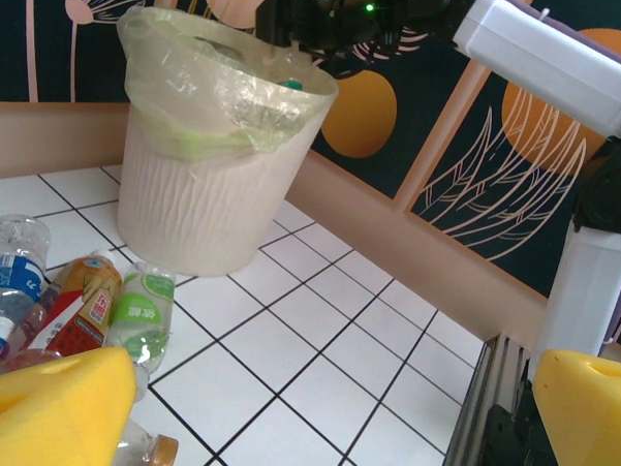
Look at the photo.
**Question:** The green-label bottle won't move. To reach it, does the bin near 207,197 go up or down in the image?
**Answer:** down

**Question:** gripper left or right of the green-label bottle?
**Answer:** right

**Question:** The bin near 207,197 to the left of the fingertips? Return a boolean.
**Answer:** True

